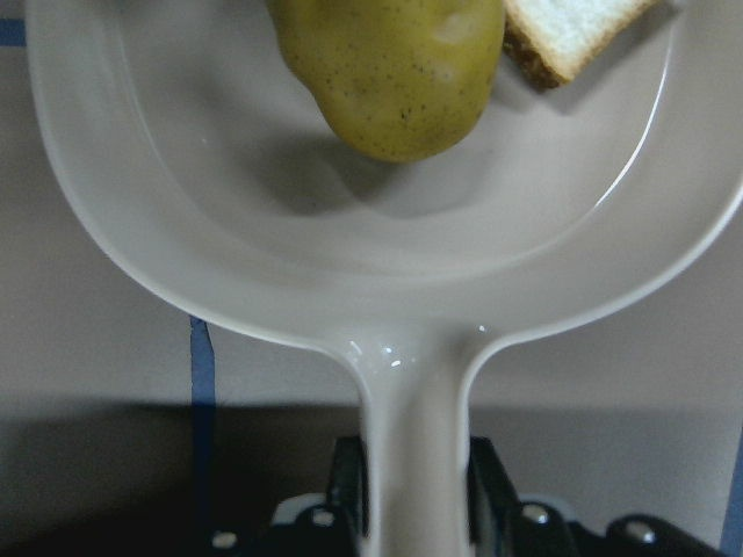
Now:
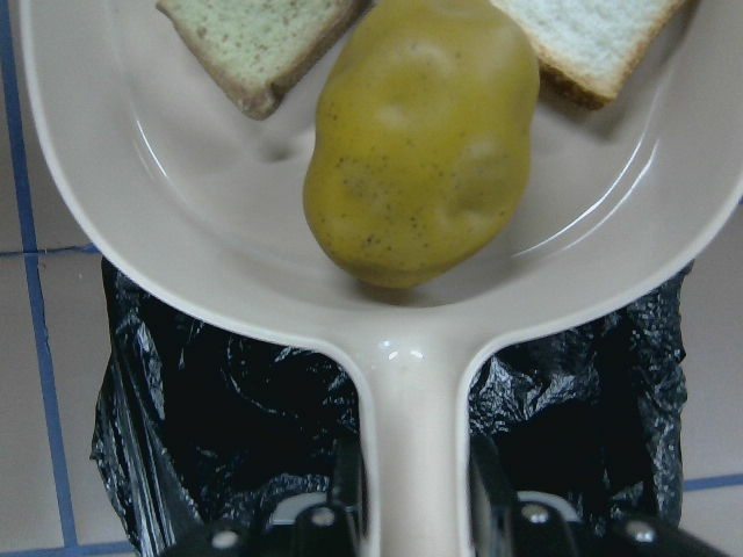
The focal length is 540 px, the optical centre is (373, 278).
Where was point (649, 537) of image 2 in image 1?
on the gripper
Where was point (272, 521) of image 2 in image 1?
on the gripper
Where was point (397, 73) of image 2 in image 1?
out of view
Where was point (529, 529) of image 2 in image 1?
on the gripper
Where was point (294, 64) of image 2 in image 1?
out of view
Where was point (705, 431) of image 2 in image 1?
out of view
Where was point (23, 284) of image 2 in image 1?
out of view
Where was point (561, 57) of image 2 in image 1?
moved
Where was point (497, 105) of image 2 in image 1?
out of view
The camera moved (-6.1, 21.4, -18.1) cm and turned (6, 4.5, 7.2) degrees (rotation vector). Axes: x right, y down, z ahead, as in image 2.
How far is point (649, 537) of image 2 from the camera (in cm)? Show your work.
Same point in image 1: it moves with the camera, so can't triangulate
Depth: about 10.2 cm
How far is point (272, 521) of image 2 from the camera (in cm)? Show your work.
Same point in image 1: it moves with the camera, so can't triangulate
Depth: about 11.6 cm
